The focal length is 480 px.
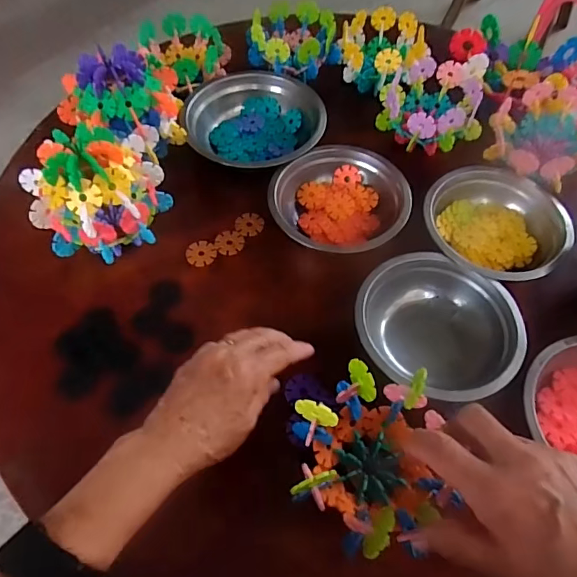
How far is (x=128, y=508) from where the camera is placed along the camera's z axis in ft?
0.940

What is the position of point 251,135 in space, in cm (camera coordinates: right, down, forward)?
(-4.5, -18.7, 58.1)

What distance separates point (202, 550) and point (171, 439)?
10.7cm

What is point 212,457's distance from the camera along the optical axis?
0.315 metres

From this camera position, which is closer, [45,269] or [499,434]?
[499,434]

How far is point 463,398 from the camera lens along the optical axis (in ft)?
1.241

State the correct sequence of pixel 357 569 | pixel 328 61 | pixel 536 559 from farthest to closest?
pixel 328 61 > pixel 357 569 > pixel 536 559

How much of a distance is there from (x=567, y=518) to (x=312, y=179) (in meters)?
0.403

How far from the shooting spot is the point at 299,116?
1.927ft

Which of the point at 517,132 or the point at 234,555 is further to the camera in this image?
the point at 517,132

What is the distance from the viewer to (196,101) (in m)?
0.558

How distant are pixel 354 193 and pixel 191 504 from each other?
34.7 centimetres

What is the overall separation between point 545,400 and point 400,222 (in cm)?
20.7

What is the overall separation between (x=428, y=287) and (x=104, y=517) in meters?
0.333

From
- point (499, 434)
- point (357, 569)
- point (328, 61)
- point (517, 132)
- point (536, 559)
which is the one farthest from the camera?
point (328, 61)

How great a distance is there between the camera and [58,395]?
42.3 centimetres

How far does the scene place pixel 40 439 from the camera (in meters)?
0.408

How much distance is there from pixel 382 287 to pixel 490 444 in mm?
205

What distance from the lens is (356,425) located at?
385 mm

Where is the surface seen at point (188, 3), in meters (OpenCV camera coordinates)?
(-0.341, -0.976, 1.630)

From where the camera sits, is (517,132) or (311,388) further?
(517,132)

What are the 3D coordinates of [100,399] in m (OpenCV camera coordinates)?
(-0.169, 0.099, 0.427)

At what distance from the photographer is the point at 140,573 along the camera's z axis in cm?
33.4
